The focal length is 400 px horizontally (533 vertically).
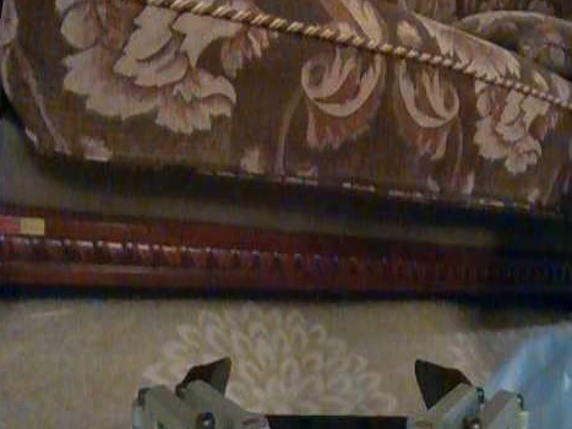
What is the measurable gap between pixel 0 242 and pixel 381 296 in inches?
29.95

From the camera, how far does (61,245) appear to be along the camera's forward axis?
0.58m

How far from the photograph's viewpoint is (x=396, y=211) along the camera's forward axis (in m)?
0.78

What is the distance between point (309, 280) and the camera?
75.0 centimetres

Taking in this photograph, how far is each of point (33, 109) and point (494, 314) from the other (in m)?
1.09

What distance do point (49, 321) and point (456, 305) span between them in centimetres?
92.2

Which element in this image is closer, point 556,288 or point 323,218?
point 323,218

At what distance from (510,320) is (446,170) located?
1.950ft

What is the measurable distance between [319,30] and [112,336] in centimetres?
48.4

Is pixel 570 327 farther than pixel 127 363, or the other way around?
pixel 570 327

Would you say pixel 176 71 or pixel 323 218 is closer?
pixel 176 71

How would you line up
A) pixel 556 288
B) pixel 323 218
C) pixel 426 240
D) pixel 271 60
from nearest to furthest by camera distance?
pixel 271 60
pixel 323 218
pixel 426 240
pixel 556 288

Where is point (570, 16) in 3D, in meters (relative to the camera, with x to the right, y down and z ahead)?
(0.875, -0.456, 1.201)

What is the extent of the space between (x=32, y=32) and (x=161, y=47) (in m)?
0.13

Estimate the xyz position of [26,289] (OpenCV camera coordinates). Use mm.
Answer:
(-434, 95, 682)

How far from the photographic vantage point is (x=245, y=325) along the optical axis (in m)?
0.76

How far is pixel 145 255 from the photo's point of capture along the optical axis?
2.066 feet

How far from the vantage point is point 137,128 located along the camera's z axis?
0.48m

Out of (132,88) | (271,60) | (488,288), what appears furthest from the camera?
(488,288)

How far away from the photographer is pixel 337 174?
0.60 meters

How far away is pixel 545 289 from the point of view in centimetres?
106.0

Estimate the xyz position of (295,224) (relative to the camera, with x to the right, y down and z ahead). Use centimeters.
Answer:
(1.9, 1.5, 71.7)

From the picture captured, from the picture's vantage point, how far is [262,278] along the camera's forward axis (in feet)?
2.35
